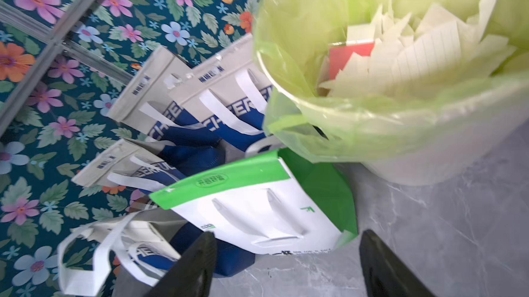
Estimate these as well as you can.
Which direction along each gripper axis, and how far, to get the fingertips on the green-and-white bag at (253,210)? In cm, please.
In the end effector's own frame, reaching the green-and-white bag at (253,210) takes a move of 3.7 cm left, 10.6 cm down and 11.3 cm forward.
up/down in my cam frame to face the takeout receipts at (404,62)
To line up on the takeout receipts at (404,62), the camera view shows the gripper should go up.
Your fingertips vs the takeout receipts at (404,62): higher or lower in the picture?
In the picture, the fingertips appear lower than the takeout receipts at (404,62).
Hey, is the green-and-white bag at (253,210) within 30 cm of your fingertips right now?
Yes.
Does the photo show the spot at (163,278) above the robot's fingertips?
No.
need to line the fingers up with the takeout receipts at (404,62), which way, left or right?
With respect to the fingers, the takeout receipts at (404,62) are located on the right.
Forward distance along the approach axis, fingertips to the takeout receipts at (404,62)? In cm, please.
The forward offset of the takeout receipts at (404,62) from the gripper's fingertips along the tool axis is 19.5 cm.
